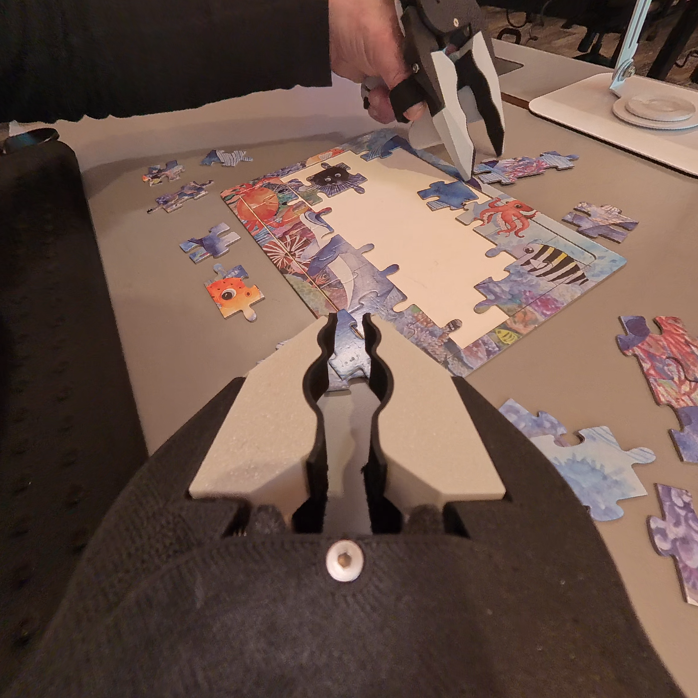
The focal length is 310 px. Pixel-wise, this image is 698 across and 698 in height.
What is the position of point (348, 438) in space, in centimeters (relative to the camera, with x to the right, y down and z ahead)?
(0.0, 5.1, 17.6)

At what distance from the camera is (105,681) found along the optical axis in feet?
0.126

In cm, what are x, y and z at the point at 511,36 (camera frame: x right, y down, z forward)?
(108.6, -208.4, 205.4)

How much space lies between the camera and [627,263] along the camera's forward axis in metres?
0.231

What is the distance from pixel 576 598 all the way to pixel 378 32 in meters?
0.381

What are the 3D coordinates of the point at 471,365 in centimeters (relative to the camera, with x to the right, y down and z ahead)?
(7.7, 1.0, 19.5)

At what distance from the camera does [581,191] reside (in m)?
0.283

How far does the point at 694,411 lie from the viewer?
0.553ft

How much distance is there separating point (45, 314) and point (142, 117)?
0.408 m

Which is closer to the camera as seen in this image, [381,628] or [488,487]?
[381,628]

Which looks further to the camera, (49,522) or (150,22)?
(150,22)

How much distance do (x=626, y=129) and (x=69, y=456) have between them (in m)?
0.553

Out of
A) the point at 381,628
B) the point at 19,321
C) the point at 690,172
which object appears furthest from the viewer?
the point at 690,172

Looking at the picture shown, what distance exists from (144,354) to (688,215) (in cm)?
44.1

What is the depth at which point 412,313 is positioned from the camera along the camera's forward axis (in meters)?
0.221

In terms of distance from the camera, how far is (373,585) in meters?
0.047

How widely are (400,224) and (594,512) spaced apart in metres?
0.239

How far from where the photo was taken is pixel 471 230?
265 millimetres

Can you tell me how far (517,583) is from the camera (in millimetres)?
47

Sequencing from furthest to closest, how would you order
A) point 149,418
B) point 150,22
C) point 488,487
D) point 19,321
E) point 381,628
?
point 150,22
point 19,321
point 149,418
point 488,487
point 381,628

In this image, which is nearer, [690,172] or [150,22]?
[150,22]

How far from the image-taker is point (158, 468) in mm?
67

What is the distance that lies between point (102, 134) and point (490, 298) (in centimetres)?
56.4
